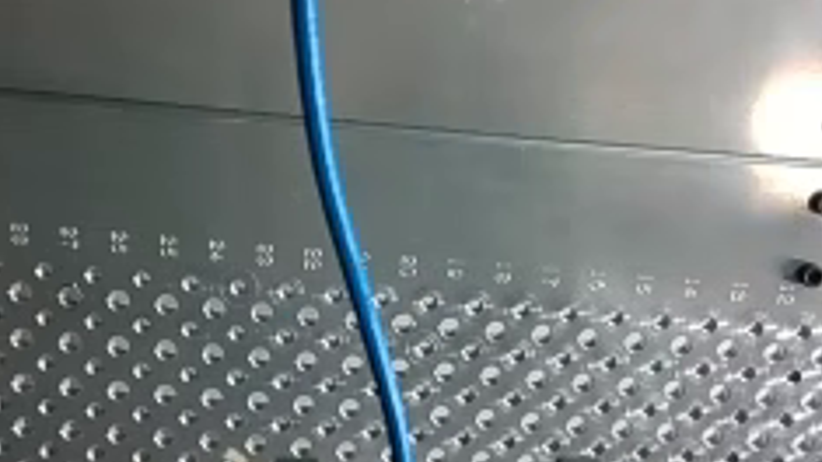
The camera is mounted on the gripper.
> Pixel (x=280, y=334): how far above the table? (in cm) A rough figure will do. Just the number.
0
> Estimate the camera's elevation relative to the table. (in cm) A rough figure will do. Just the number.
43
